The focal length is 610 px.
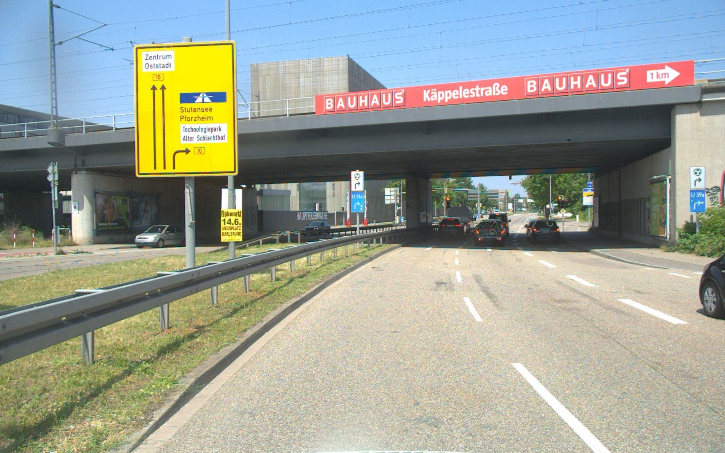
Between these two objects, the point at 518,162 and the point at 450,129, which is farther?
the point at 518,162

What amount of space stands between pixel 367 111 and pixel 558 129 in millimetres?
9603

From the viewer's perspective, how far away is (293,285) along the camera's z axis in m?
13.2

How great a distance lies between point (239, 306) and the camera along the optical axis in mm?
10077

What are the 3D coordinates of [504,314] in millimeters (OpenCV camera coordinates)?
(2525, 1485, 10876)

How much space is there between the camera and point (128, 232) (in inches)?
1779

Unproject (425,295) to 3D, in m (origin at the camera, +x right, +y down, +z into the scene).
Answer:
(1.37, 1.43, 13.28)

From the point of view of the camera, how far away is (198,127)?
14.6m

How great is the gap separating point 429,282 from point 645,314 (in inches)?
231

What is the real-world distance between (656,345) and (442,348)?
2993 millimetres

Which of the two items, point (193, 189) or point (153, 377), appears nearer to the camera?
point (153, 377)

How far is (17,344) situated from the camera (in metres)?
4.05

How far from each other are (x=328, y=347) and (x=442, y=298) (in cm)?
538

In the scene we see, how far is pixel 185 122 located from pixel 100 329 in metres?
10.2

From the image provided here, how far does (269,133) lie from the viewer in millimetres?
33964

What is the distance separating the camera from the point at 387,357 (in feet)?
23.7

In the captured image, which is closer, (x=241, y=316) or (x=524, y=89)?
(x=241, y=316)

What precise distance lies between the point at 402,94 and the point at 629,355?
975 inches

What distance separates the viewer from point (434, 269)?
19.9m

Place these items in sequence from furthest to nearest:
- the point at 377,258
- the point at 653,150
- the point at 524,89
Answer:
the point at 653,150, the point at 524,89, the point at 377,258

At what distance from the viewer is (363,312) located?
10594 mm

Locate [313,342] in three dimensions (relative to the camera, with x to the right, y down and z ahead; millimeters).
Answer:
(-646, 1452, 8099)

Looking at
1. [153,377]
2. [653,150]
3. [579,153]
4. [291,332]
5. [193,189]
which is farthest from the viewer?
[193,189]
